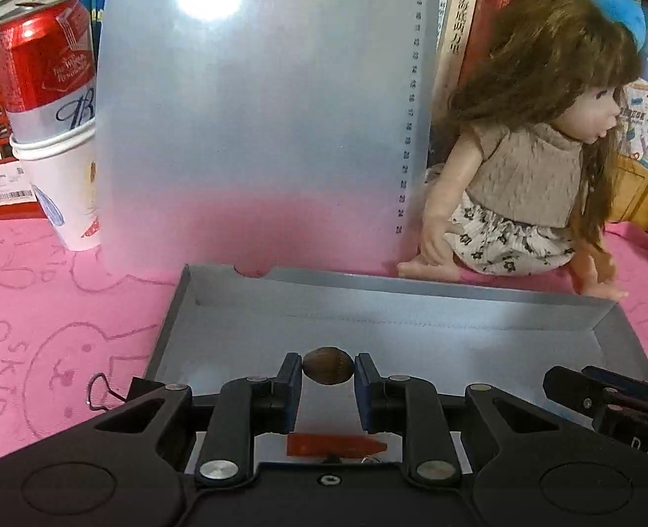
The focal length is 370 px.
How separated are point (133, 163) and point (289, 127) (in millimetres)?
103

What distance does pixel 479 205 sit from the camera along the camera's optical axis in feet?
0.90

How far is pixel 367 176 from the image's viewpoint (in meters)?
0.25

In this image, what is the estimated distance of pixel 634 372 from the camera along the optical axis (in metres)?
0.18

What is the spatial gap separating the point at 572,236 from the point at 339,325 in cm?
21.1

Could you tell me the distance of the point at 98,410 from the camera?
15.7 centimetres

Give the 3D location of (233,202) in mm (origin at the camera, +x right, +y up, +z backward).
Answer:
(-59, 40, -236)

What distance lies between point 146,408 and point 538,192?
11.05 inches

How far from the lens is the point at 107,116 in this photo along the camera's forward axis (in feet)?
0.62

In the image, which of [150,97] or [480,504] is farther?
[150,97]

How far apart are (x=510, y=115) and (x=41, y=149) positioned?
0.30 meters

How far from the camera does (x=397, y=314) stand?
211mm

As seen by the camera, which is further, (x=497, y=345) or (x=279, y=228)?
(x=279, y=228)

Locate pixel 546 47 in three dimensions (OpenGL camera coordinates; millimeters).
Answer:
(131, 129, -163)

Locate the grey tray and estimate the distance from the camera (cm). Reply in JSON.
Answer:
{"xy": [432, 330], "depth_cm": 21.3}

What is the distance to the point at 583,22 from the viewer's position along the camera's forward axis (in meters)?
0.15

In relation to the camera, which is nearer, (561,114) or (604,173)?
(561,114)

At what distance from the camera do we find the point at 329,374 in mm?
151
